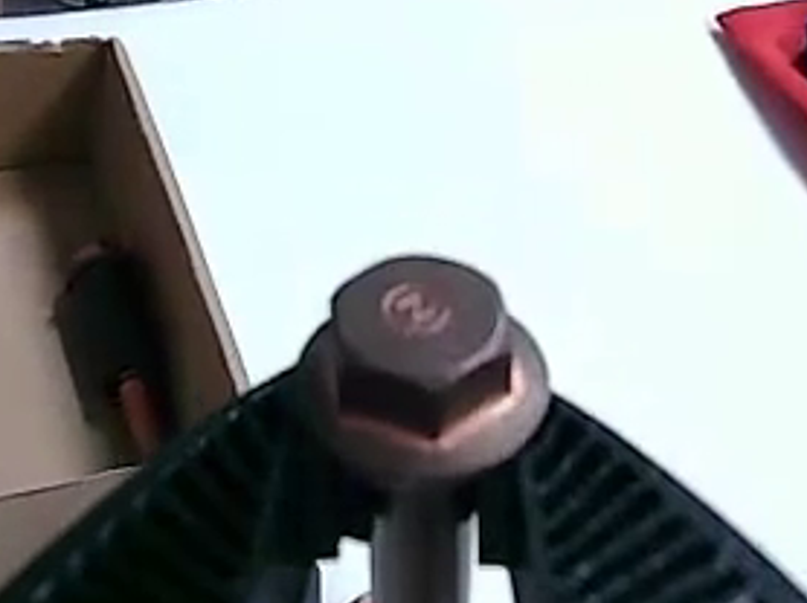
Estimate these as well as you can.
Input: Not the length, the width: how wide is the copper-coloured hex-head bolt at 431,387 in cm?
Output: 1.9 cm
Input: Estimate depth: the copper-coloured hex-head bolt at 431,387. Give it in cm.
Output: 11.1 cm
